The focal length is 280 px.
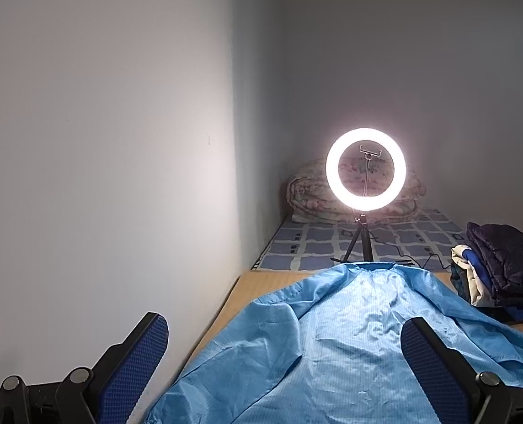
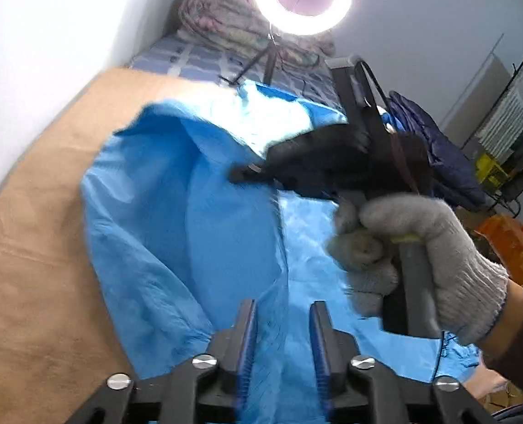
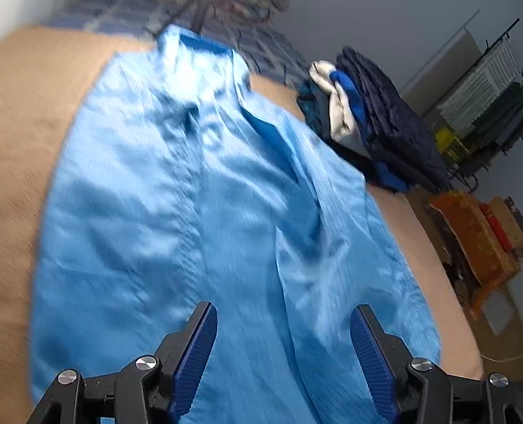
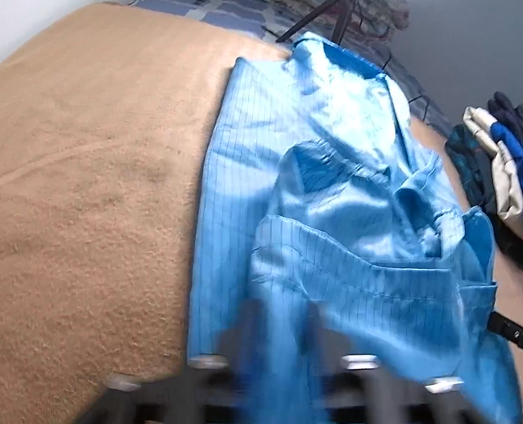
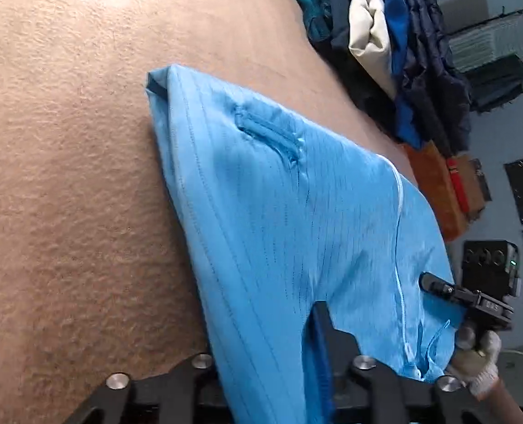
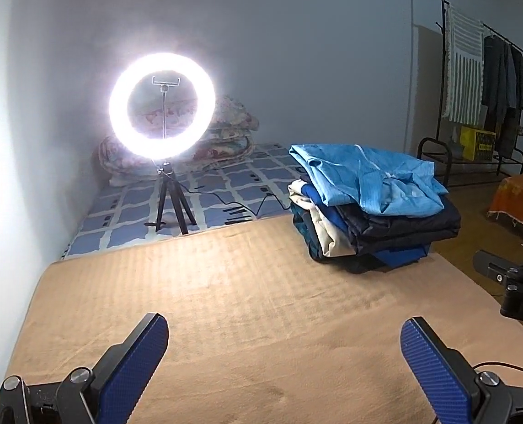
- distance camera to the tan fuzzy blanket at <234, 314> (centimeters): 47.7
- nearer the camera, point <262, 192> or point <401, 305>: point <401, 305>
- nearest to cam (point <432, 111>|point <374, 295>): point <374, 295>
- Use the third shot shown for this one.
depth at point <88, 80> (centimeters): 34.3
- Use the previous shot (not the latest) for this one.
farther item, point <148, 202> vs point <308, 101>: point <308, 101>
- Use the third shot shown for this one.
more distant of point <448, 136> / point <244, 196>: point <448, 136>
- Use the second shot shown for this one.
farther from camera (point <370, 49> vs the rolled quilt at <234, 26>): point <370, 49>
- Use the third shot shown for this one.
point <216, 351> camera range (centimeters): 20.8
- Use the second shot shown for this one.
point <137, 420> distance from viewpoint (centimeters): 5.8
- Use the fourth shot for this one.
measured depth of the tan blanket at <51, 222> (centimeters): 12.9
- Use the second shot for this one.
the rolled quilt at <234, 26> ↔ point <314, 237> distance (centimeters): 109.1
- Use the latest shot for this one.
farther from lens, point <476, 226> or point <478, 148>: point <478, 148>
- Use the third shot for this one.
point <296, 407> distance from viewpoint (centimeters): 20.3
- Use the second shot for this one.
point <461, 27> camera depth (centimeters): 138.5
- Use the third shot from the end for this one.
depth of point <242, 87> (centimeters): 25.9
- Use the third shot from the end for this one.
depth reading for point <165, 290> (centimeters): 13.5
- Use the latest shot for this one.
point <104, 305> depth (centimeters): 49.7
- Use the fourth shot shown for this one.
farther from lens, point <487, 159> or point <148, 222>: point <487, 159>
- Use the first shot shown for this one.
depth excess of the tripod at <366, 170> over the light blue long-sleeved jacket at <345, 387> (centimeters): 45.9
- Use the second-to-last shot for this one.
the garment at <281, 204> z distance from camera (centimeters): 11.1
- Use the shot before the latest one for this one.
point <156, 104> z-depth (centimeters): 10.9
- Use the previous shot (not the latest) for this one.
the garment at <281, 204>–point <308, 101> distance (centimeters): 17.8
